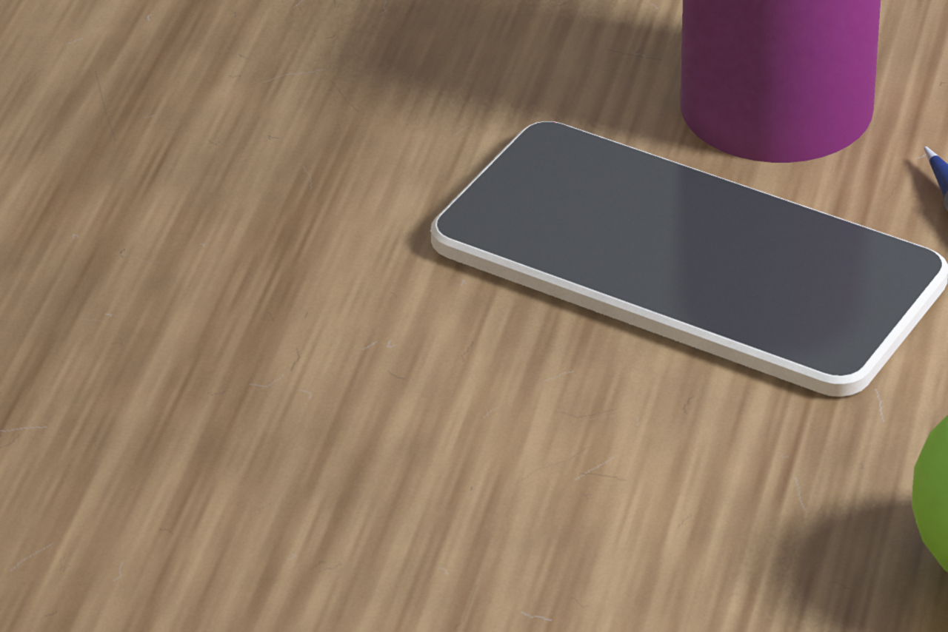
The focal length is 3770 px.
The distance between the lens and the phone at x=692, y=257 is 3.9 feet.
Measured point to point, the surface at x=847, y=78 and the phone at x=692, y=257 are 0.3 feet apart.
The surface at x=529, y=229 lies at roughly 4.0 feet from the camera.
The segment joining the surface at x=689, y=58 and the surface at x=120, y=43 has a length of 0.7 feet.
